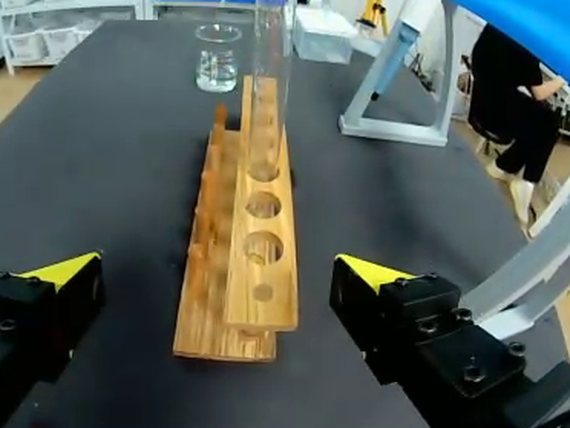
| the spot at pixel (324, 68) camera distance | 528 mm |
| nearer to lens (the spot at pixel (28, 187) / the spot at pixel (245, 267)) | The spot at pixel (245, 267) |
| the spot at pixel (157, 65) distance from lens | 454 mm |
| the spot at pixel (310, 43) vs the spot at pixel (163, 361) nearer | The spot at pixel (163, 361) |
